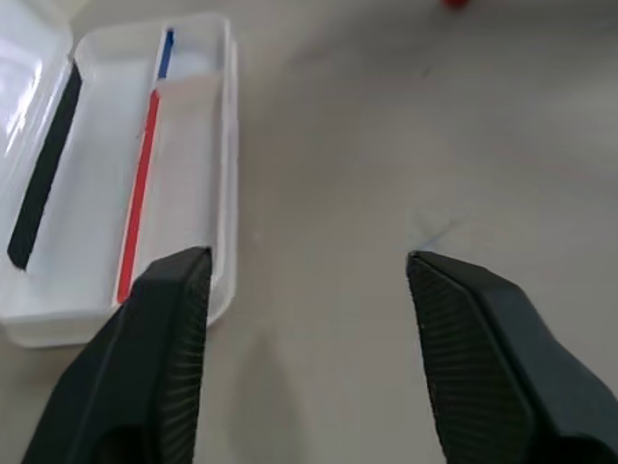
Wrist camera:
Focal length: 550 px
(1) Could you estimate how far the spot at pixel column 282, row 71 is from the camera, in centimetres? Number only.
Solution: 28.2
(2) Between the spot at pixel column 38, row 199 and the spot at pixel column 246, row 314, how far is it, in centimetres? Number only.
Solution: 10.6
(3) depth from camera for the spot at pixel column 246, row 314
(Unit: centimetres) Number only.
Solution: 18.7
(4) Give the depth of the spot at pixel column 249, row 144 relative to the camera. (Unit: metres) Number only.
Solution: 0.246
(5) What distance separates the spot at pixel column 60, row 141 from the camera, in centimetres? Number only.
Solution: 24.1
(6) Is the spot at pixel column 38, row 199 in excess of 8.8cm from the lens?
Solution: Yes
